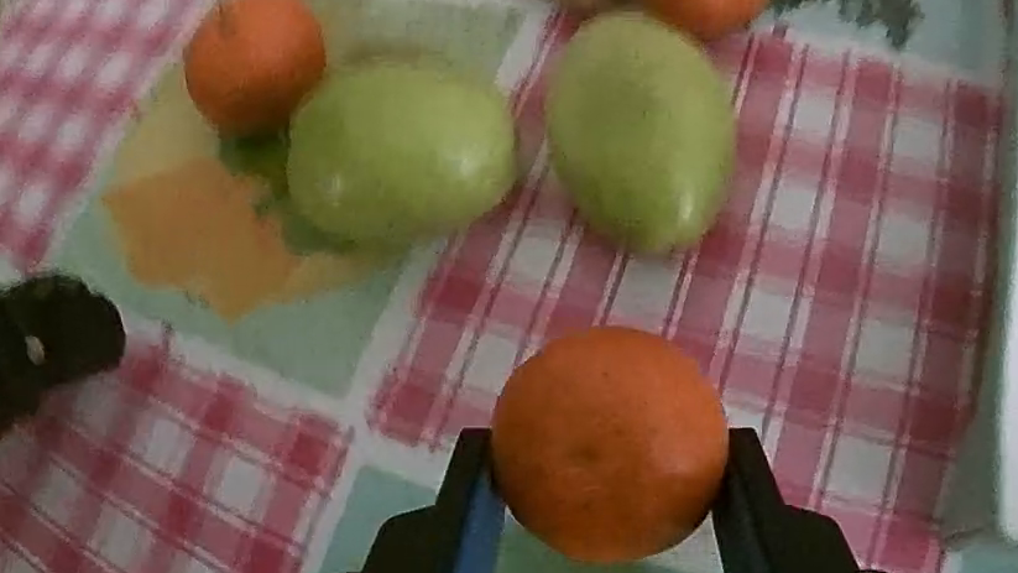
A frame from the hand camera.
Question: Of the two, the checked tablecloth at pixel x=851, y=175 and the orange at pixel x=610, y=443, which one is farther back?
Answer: Between the checked tablecloth at pixel x=851, y=175 and the orange at pixel x=610, y=443, the one lying at greater depth is the checked tablecloth.

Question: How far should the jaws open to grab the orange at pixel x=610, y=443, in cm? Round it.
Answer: The orange at pixel x=610, y=443 is approximately 3 centimeters in width.

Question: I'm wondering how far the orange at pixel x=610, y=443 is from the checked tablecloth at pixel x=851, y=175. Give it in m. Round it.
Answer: The actual distance between the checked tablecloth at pixel x=851, y=175 and the orange at pixel x=610, y=443 is close to 0.10 meters.

